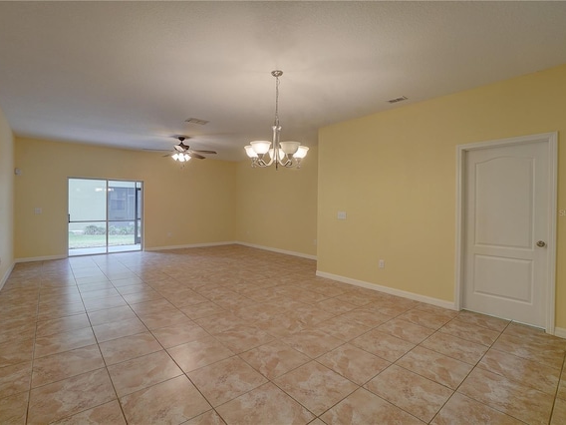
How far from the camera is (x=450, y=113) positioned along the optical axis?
12.2 feet

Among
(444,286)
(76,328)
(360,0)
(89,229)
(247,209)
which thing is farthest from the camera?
(247,209)

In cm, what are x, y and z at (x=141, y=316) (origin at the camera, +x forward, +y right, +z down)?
(335, -163, 120)

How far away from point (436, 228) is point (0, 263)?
6.29m

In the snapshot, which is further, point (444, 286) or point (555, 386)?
point (444, 286)

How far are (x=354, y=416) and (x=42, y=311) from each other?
12.1 feet

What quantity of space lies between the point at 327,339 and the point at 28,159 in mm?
7376

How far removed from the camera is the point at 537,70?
3.07 m

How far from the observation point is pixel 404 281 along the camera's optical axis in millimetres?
4224

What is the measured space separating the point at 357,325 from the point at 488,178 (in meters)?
2.36

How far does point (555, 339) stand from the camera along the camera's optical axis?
2.95 m

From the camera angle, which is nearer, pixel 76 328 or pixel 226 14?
pixel 226 14

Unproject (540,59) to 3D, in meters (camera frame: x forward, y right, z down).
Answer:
(2.84, 2.44, -1.45)

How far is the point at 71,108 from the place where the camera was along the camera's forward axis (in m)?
4.23

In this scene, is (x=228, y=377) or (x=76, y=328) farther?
(x=76, y=328)

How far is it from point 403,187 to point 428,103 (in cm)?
114

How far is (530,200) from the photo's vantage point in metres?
3.27

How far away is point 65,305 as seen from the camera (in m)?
3.67

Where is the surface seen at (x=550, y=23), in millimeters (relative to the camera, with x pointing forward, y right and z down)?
(2291, 2042, -1443)

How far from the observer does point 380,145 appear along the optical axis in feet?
14.6

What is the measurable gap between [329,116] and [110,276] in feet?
15.3

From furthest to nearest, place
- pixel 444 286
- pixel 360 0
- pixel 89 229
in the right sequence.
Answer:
1. pixel 89 229
2. pixel 444 286
3. pixel 360 0

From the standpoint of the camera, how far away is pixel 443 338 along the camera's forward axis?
2.96 m
